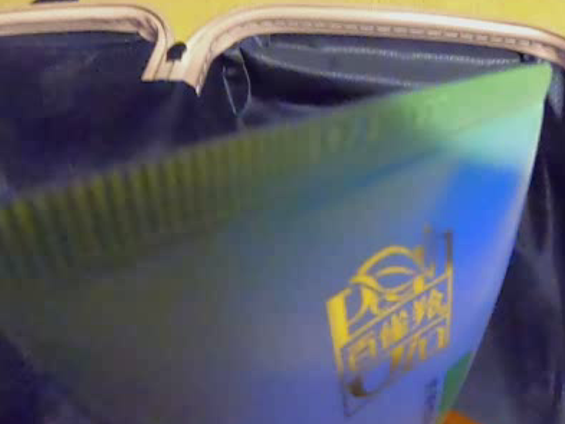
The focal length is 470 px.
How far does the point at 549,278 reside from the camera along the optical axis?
0.647ft

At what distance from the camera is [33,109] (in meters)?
0.215

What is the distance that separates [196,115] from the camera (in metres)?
0.199

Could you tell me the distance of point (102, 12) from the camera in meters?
0.215

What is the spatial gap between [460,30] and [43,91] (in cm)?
22.4

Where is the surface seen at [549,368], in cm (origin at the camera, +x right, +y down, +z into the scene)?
(12.4, 8.7, 17.9)

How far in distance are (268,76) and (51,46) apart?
12.9cm

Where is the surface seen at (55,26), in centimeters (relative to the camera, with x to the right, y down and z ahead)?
(-13.1, -11.6, 21.9)

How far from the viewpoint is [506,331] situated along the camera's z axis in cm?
18.7

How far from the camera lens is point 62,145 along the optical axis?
20.9cm

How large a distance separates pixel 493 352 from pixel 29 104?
27.1cm

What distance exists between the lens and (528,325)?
0.188m

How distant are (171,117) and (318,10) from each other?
0.316 feet

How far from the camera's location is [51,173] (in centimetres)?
20.4

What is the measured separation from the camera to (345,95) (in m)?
0.232

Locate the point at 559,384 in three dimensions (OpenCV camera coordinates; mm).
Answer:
(128, 96, 175)
